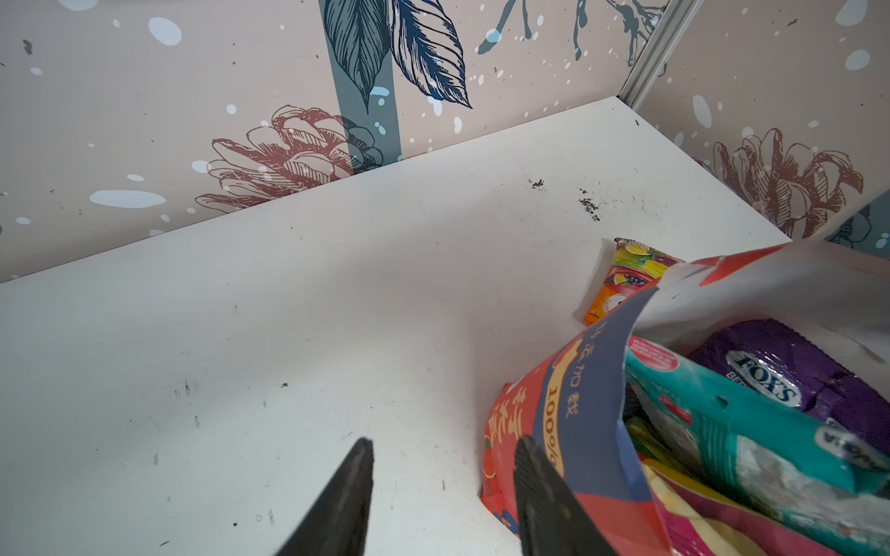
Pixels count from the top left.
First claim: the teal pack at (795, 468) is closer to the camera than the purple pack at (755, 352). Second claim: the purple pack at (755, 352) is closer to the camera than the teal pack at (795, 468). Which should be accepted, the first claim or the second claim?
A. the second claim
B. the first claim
B. the first claim

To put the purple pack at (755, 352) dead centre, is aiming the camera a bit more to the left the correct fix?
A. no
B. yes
A. no

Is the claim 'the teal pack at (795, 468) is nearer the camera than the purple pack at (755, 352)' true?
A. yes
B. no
A. yes

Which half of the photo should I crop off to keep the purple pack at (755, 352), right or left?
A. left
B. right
A. left

